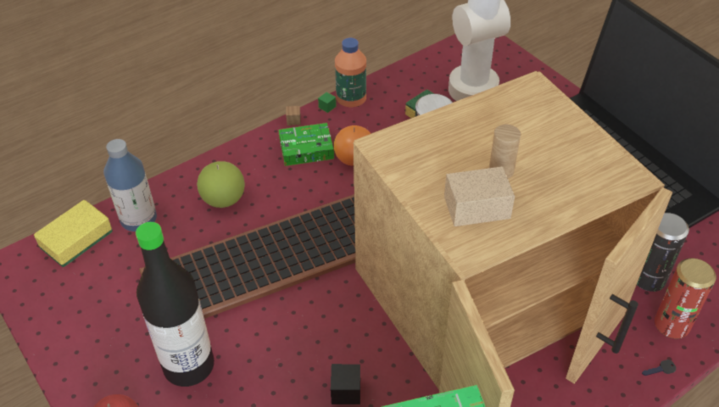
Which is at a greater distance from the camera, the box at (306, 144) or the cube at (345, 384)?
box
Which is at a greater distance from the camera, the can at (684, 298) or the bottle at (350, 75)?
bottle
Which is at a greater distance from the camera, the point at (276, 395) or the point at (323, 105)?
point at (323, 105)
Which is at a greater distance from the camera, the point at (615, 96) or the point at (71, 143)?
point at (71, 143)
